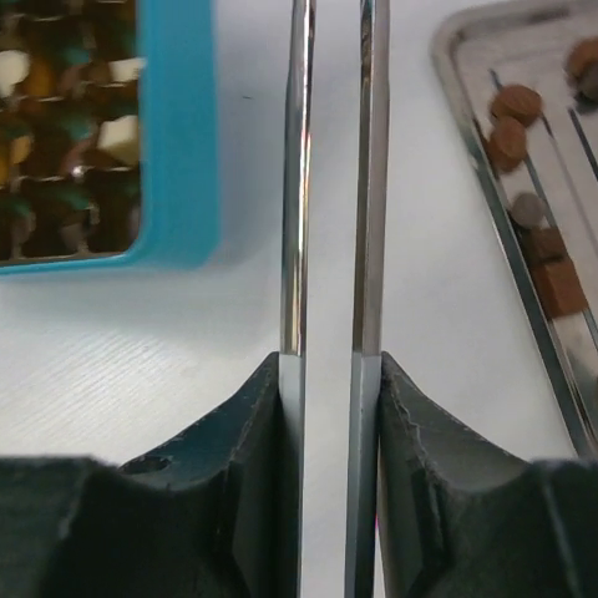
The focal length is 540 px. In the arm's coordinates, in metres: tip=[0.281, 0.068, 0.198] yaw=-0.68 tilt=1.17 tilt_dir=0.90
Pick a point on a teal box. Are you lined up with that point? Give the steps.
Teal box: at (13, 199)
Going straight down, the gripper lands at: (335, 415)
Offset right in the image ≈ -0.173 m
Offset up in the image ≈ 0.106 m
Image right, in the arm's axes = (cos(yaw), sin(yaw)) = (cos(-0.68), sin(-0.68)) = (0.778, -0.629)
Image up, in the arm's axes = (-sin(yaw), cos(yaw)) = (0.629, 0.778)
Move = offset right × image right + offset up × image up = -0.173 × (0.778, -0.629) + 0.106 × (0.629, 0.778) = (-0.068, 0.191) m
New position = tip + move = (0.281, 0.068) + (-0.068, 0.191) = (0.213, 0.259) m
Length of the move = √((-0.068)² + 0.191²) = 0.203 m
Lined up (within 0.02 m)? 0.203 ≥ 0.02, so no
